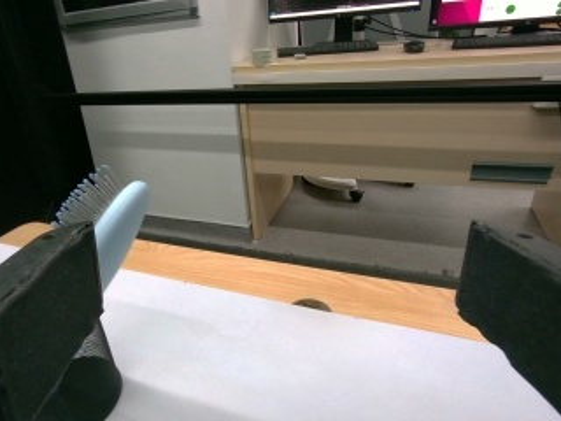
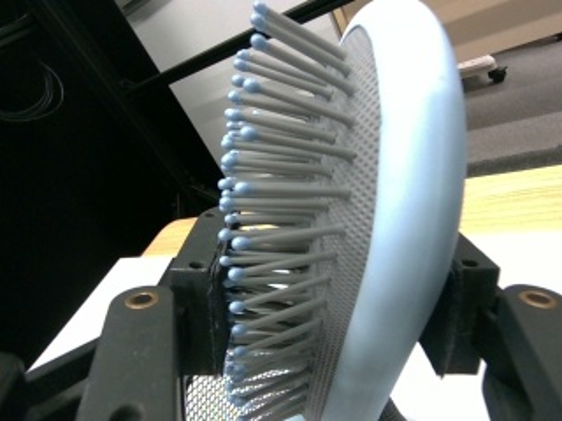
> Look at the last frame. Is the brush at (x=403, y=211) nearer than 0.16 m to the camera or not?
Yes
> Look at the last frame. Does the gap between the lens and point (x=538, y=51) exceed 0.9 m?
Yes
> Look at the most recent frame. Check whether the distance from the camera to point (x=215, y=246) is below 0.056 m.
No
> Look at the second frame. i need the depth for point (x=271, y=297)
0.08 m
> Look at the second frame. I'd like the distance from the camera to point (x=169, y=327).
0.07 m
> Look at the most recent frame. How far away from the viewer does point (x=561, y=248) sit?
0.24 m
